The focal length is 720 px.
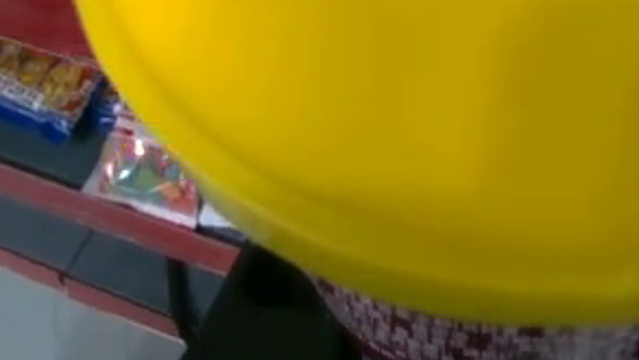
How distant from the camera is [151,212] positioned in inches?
29.83

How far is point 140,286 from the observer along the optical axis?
117.5cm

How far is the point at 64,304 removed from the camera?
1.259 meters

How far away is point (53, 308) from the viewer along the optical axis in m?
1.260

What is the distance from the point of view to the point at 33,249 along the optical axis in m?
1.226

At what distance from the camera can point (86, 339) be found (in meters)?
1.233

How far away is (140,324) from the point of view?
1.192 metres
